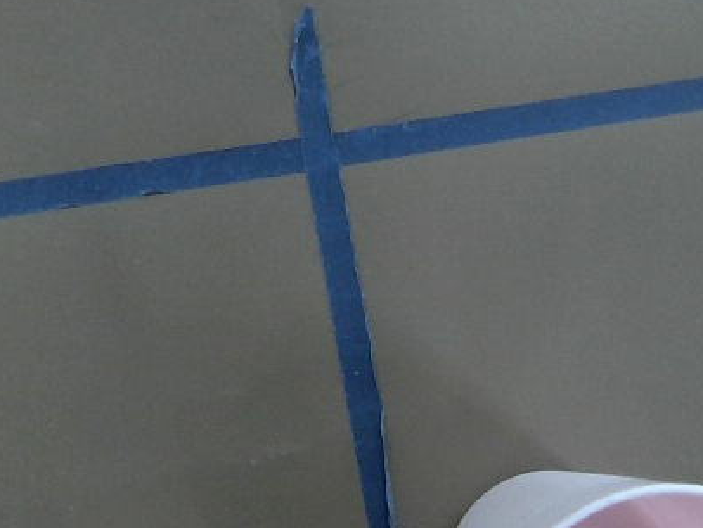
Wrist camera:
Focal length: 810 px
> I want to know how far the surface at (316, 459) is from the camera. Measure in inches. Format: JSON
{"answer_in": 9.0}
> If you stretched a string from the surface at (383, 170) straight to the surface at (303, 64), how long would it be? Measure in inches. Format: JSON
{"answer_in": 1.5}
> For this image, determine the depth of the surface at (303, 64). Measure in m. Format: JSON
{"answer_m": 0.237}
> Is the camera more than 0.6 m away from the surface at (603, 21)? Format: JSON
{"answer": false}
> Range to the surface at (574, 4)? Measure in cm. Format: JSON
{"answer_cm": 24.3}
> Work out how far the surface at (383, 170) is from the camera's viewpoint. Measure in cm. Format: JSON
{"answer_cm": 23.5}
